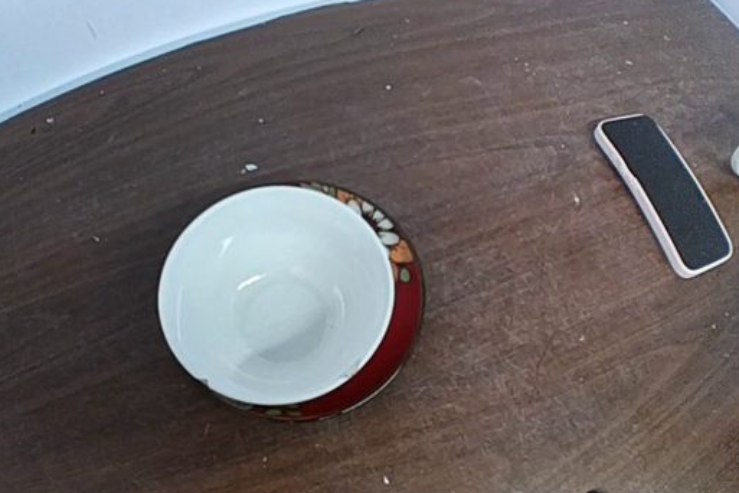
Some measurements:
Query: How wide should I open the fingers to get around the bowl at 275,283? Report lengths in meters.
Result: Best guess: 0.117 meters.
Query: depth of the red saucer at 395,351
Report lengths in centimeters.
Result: 26.7 centimeters or so.
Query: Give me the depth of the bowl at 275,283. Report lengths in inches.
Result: About 11.1 inches.
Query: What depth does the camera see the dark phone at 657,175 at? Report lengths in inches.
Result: Maybe 12.7 inches.
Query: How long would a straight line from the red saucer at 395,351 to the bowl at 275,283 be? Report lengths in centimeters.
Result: I get 7.9 centimeters.
